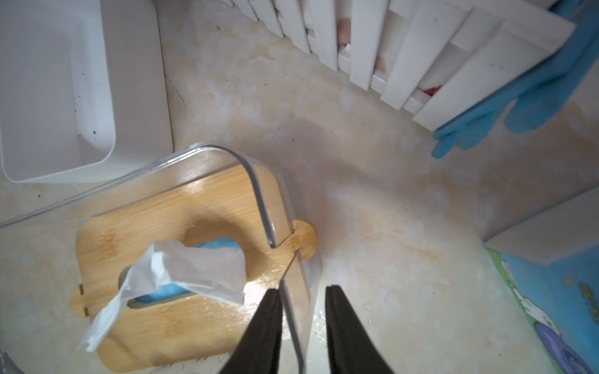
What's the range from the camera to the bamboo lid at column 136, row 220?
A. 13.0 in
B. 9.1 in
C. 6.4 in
C
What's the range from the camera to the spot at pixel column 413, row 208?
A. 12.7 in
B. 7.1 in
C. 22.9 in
B
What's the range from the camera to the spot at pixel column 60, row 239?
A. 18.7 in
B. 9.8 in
B
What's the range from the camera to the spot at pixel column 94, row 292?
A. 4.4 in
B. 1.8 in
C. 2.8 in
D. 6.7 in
D
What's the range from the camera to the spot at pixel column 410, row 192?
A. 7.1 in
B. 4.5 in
A
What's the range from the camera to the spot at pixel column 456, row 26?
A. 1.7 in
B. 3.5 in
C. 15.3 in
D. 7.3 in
B
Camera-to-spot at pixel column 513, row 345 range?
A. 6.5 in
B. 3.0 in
A
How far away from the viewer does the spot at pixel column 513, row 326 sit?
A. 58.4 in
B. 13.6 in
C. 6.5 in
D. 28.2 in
C
